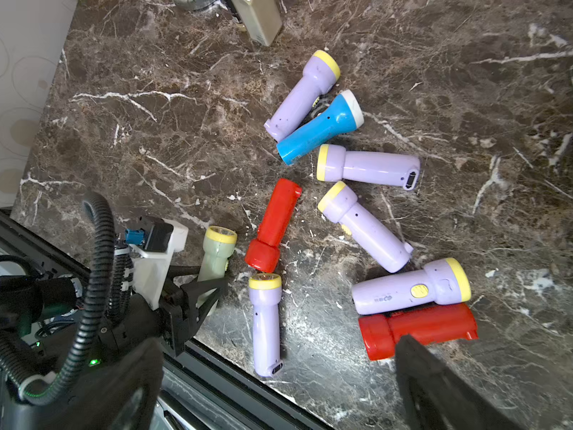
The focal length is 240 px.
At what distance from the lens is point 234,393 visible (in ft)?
1.173

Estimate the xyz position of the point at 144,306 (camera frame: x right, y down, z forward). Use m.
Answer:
(-0.157, 0.094, 0.260)

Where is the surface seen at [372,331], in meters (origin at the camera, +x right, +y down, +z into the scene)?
(0.100, 0.126, 0.283)

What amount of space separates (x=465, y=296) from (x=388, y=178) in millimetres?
142

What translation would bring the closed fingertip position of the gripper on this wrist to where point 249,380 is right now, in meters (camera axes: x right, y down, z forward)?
(-0.052, 0.177, 0.260)

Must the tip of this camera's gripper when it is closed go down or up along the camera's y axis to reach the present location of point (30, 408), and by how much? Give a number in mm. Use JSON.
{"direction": "down", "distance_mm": 70}

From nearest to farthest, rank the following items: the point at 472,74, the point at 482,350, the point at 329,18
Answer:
1. the point at 482,350
2. the point at 472,74
3. the point at 329,18

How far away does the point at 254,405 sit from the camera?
0.350m

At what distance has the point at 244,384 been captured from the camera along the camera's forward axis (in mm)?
361

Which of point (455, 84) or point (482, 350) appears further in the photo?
point (455, 84)

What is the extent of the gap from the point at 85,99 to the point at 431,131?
0.628m

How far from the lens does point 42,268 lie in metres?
0.456

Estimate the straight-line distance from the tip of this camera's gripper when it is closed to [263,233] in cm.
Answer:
23.5

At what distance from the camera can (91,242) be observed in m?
0.445

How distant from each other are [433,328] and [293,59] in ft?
1.261

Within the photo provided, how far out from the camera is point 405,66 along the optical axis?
331mm

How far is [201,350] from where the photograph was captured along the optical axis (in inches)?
14.78

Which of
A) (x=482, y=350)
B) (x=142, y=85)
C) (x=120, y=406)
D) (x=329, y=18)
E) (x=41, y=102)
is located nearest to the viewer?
(x=120, y=406)

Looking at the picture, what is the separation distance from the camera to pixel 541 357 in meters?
0.278

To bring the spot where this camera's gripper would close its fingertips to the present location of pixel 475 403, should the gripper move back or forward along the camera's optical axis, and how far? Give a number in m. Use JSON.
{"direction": "back", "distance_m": 0.032}

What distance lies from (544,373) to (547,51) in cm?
34.5

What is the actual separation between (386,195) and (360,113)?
0.346 feet

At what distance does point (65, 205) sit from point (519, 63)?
0.762m

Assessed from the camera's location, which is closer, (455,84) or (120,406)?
(120,406)

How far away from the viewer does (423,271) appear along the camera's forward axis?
283 mm

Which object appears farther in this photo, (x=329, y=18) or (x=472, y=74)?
(x=329, y=18)

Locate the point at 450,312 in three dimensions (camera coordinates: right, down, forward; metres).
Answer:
(0.180, 0.100, 0.271)
